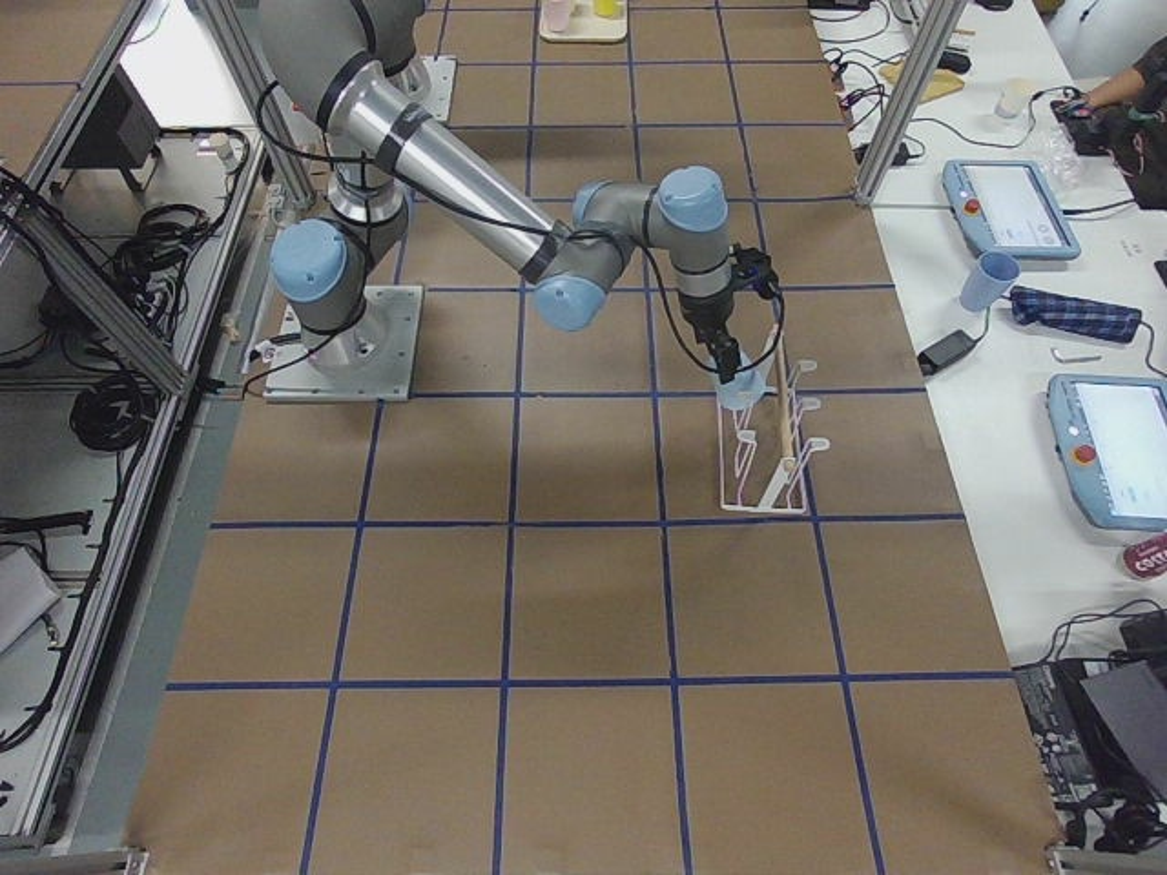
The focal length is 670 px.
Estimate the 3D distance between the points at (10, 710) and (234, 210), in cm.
160.2
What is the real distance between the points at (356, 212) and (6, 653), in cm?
142.4
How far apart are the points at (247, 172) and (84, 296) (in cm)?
102.6
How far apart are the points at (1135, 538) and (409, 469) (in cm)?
120.3
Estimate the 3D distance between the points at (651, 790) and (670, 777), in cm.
2.9
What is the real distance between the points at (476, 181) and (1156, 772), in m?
1.097
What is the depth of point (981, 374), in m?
1.289
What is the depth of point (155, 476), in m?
1.862
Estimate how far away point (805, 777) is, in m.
0.882
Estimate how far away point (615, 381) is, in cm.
119.4
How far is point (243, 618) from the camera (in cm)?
99.1
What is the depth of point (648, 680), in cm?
94.5
